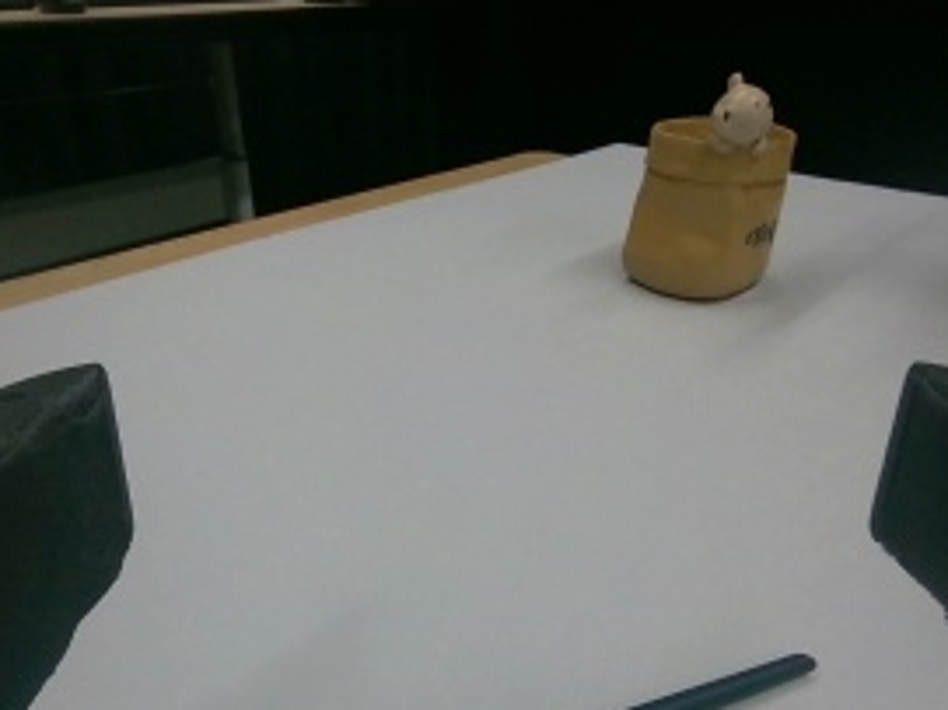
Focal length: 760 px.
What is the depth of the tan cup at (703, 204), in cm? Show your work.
Actual span ≈ 6.8 cm
Edges: (641, 190), (774, 222)
Span in pixels = √((774 - 641)² + (222 - 190)²) = 137 px
Distance from the camera = focal length · actual span / span in pixels = 760 · 6.8 / 137 = 37.7 cm
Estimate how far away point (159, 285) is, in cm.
41.0
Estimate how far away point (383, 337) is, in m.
0.356
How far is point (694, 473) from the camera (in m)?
0.260
